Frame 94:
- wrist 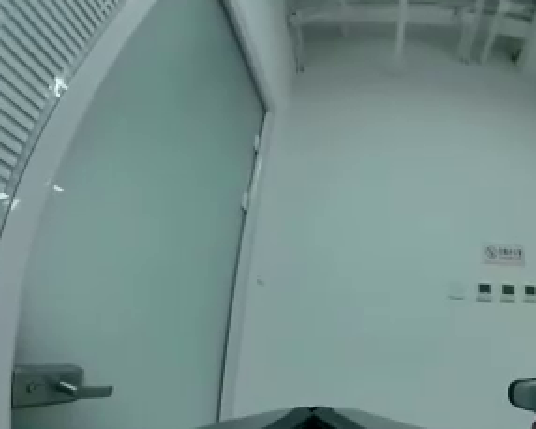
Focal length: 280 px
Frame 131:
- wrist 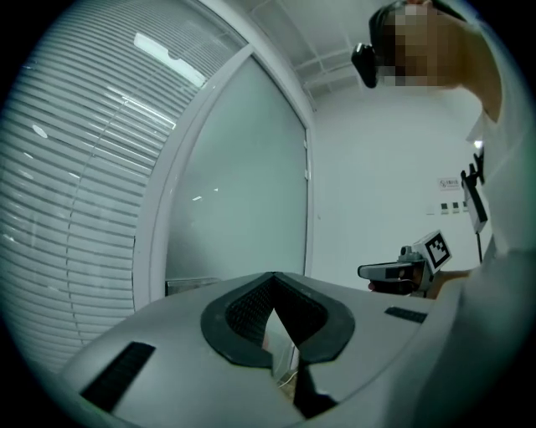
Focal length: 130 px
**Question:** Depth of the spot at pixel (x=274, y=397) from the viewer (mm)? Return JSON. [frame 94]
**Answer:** {"result_mm": 1155}

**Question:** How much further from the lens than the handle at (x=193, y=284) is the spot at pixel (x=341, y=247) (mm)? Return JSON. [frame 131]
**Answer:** {"result_mm": 688}

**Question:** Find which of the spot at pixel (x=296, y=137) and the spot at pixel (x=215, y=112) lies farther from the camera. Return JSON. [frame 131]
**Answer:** {"result": "spot at pixel (x=296, y=137)"}

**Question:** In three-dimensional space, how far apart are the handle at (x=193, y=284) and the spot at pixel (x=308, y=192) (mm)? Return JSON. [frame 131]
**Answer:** {"result_mm": 976}

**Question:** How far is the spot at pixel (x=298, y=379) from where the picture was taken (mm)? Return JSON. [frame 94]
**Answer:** {"result_mm": 1166}

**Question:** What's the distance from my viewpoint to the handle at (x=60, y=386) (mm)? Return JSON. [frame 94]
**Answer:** {"result_mm": 395}

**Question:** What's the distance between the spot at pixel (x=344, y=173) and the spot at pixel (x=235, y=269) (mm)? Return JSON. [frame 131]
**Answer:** {"result_mm": 1217}

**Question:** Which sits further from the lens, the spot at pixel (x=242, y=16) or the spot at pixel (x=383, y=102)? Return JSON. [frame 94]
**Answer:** {"result": "spot at pixel (x=383, y=102)"}

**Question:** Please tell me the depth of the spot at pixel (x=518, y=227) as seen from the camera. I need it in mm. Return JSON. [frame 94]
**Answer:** {"result_mm": 1168}

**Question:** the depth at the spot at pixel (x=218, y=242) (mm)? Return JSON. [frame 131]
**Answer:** {"result_mm": 373}

